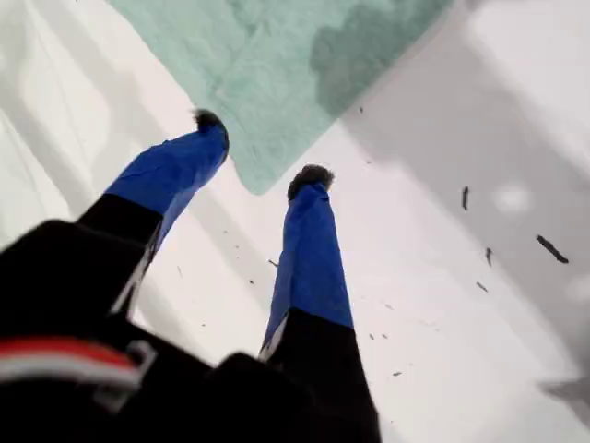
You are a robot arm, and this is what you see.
quick q: the surface at (343, 122) under 12 cm from the cam? Answer: No
Check whether the distance from the camera to the surface at (442, 229) exceeds 55 cm. Answer: No
What's the depth of the surface at (418, 323) in this frame? I need it in cm. Answer: 26.9 cm
How far off is the surface at (546, 161) from whoever took this picture? I need it in cm. Answer: 19.5 cm
Is it the case that the surface at (547, 98) is closer to the camera than the surface at (348, 102)? Answer: Yes
Using depth, how far is the surface at (442, 229) from the surface at (343, 122)? I need it in cm. Answer: 8.1 cm
Determine whether the surface at (547, 149) is located at a distance greater than 10 cm from the camera. Answer: Yes
